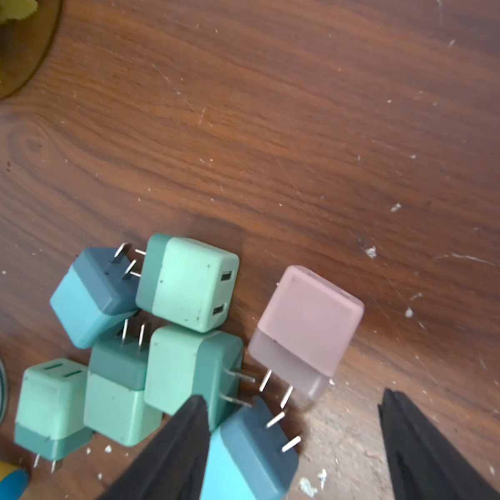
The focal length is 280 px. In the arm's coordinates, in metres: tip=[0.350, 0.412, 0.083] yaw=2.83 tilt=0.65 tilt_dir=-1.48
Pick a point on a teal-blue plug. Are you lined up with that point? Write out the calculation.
Teal-blue plug: at (249, 454)
Where the gripper would land if it went straight down: (310, 379)
Error right in the picture ~ -0.030 m
Error up in the picture ~ -0.035 m
Picture right, in the arm's axes = (cos(yaw), sin(yaw)) = (cos(2.83), sin(2.83)) = (-0.952, 0.307)
Picture up, in the arm's axes = (-sin(yaw), cos(yaw)) = (-0.307, -0.952)
Move = error right * picture right + error up * picture up = -0.030 * (-0.952, 0.307) + (-0.035) * (-0.307, -0.952) = (0.039, 0.024) m
Target = tip + move = (0.350, 0.412) + (0.039, 0.024) = (0.389, 0.436) m
Length of the move = sqrt(0.039**2 + 0.024**2) = 0.046 m
Lined up (within 0.02 m)? 0.046 >= 0.02, so no
